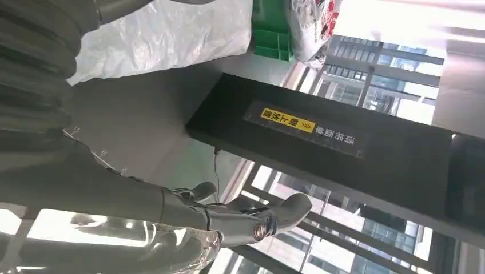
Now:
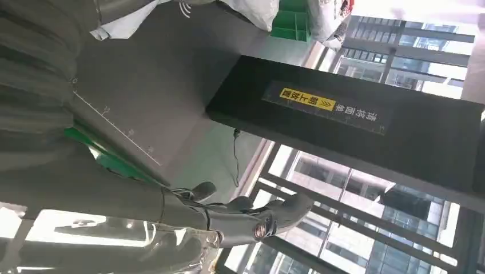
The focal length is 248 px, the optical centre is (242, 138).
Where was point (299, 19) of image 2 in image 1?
[282, 39]
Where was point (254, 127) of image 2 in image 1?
[234, 147]
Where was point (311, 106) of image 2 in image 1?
[292, 127]
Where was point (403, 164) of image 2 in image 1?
[380, 188]
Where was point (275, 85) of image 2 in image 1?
[257, 105]
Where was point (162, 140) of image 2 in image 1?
[138, 160]
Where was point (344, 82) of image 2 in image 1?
[324, 105]
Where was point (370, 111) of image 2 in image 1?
[348, 134]
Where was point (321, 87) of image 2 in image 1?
[302, 108]
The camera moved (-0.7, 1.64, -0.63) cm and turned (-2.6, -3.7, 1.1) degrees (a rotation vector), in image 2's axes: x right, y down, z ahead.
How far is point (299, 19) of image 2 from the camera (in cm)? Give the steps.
Match in image 1: (282, 39)
Lens distortion: small
With the camera's turn undone = (282, 39) rotated by (2.6, 3.7, -1.1) degrees = (297, 23)
Disparity in y = 23 - 19 = 4 px, too small to triangulate
Estimated depth: about 59.8 cm
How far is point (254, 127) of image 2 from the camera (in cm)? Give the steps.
Match in image 1: (234, 147)
Lens distortion: small
With the camera's turn undone = (234, 147) rotated by (2.6, 3.7, -1.1) degrees = (250, 136)
Disparity in y = 136 - 127 = 9 px, too small to triangulate
Estimated depth: about 44.5 cm
